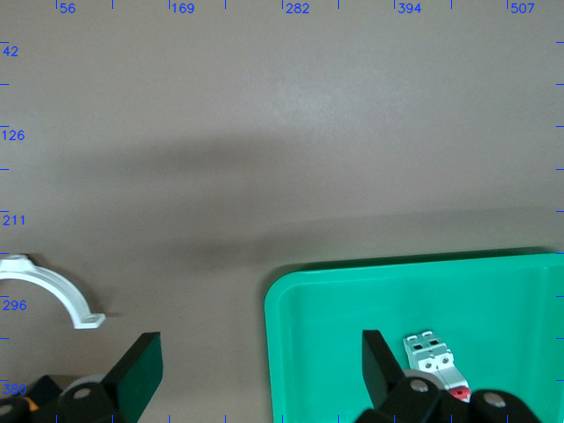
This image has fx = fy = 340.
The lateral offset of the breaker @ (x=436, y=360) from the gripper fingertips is 16.4 centimetres right.
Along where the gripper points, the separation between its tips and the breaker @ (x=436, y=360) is 16.0 centimetres.
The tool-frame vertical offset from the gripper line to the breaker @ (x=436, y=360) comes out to 10.6 centimetres down.
